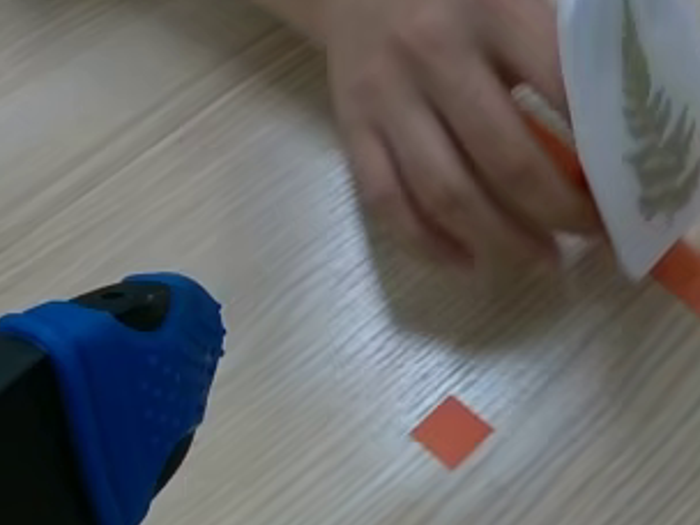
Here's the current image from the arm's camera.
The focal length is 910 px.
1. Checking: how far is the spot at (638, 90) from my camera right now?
25 cm.
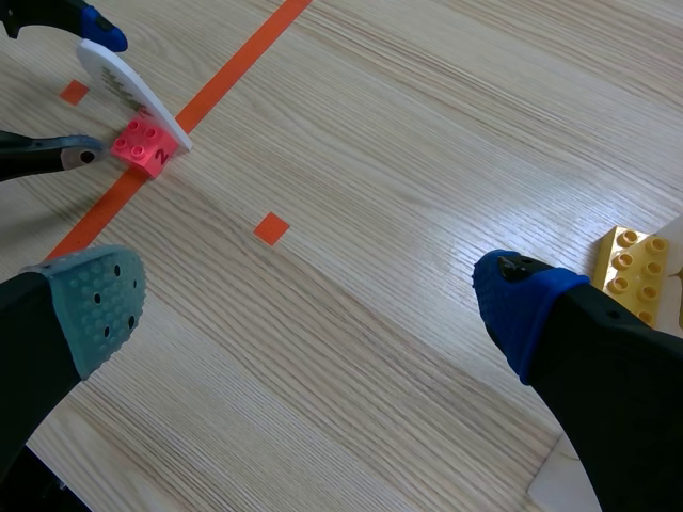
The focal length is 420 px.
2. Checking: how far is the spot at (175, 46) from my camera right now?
36 cm.
